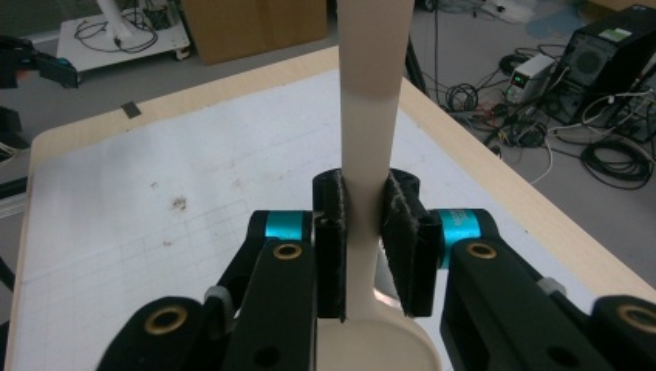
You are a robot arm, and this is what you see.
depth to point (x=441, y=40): 1.98 m
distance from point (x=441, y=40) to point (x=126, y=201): 2.02 m
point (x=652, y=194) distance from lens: 1.20 m
